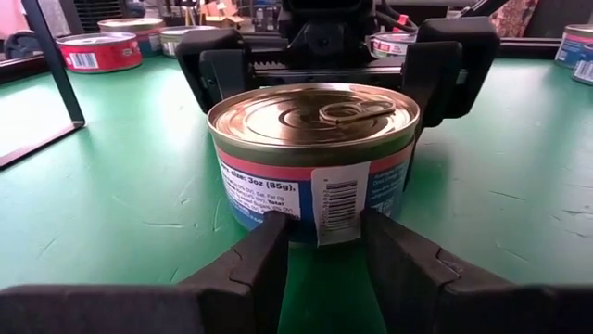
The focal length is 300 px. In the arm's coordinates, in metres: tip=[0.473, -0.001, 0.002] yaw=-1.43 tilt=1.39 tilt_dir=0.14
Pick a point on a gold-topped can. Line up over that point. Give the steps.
Gold-topped can: at (313, 139)
Where the gripper would land: (326, 222)
Gap right in the picture ≈ -0.005 m
Gap up in the picture ≈ 0.008 m
Picture right, in the arm's axes = (cos(yaw), sin(yaw)) = (cos(-1.43), sin(-1.43)) = (0.140, -0.990)
Picture up, in the arm's axes = (-sin(yaw), cos(yaw)) = (0.990, 0.140)
Move = gap right × picture right + gap up × picture up = -0.005 × (0.140, -0.990) + 0.008 × (0.990, 0.140) = (0.007, 0.006) m
Goal = tip + move = (0.473, -0.001) + (0.007, 0.006) = (0.480, 0.005) m
Distance to move = √(0.007² + 0.006²) = 0.009 m
Lined up to begin with (within 0.02 m)? 0.009 < 0.02, so yes
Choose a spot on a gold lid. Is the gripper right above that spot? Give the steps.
Gold lid: at (301, 115)
Where the gripper would land: (326, 222)
Gap right in the picture ≈ -0.009 m
Gap up in the picture ≈ 0.035 m
Picture right, in the arm's axes = (cos(yaw), sin(yaw)) = (cos(-1.43), sin(-1.43)) = (0.140, -0.990)
Picture up, in the arm's axes = (-sin(yaw), cos(yaw)) = (0.990, 0.140)
Move = gap right × picture right + gap up × picture up = -0.009 × (0.140, -0.990) + 0.035 × (0.990, 0.140) = (0.033, 0.014) m
Goal = tip + move = (0.473, -0.001) + (0.033, 0.014) = (0.506, 0.013) m
Distance to move = √(0.033² + 0.014²) = 0.036 m
Lined up (within 0.02 m)? 0.036 ≥ 0.02, so no
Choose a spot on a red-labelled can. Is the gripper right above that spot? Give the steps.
Red-labelled can: at (99, 52)
Where the gripper would land: (326, 222)
Gap right in the picture ≈ -0.278 m
Gap up in the picture ≈ 0.334 m
Picture right, in the arm's axes = (cos(yaw), sin(yaw)) = (cos(-1.43), sin(-1.43)) = (0.140, -0.990)
Picture up, in the arm's axes = (-sin(yaw), cos(yaw)) = (0.990, 0.140)
Move = gap right × picture right + gap up × picture up = -0.278 × (0.140, -0.990) + 0.334 × (0.990, 0.140) = (0.292, 0.322) m
Goal = tip + move = (0.473, -0.001) + (0.292, 0.322) = (0.765, 0.321) m
Distance to move = √(0.292² + 0.322²) = 0.435 m
Lined up (within 0.02 m)? 0.435 ≥ 0.02, so no
